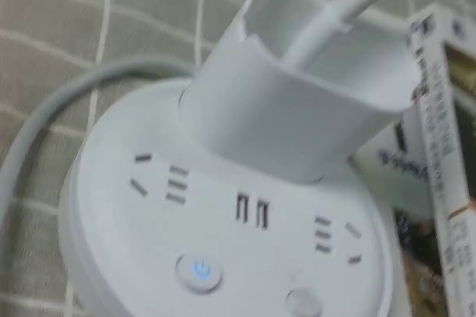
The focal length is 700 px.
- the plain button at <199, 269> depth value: 0.235 m
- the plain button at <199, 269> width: 0.016 m
